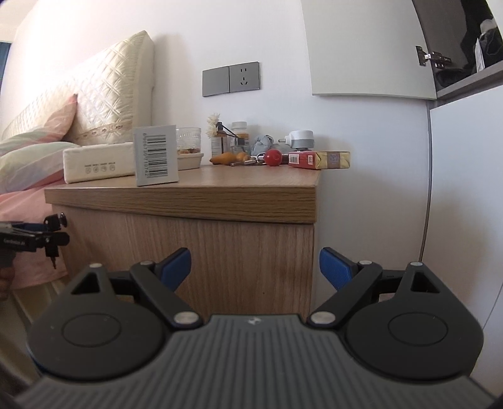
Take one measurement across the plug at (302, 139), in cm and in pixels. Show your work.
Actual span ≈ 6.8 cm
Opposite edges: (285, 140), (313, 139)
Span in pixels = √((313 - 285)² + (140 - 139)²) = 28 px
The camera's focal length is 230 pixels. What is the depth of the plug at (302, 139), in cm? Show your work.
Distance = focal length × actual span / span in pixels = 230 × 6.8 / 28 = 55.9 cm
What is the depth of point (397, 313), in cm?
5.3
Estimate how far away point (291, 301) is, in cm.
17.1
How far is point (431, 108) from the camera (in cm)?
46.5
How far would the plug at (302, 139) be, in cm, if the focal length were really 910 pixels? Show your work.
Distance = focal length × actual span / span in pixels = 910 × 6.8 / 28 = 221.0 cm
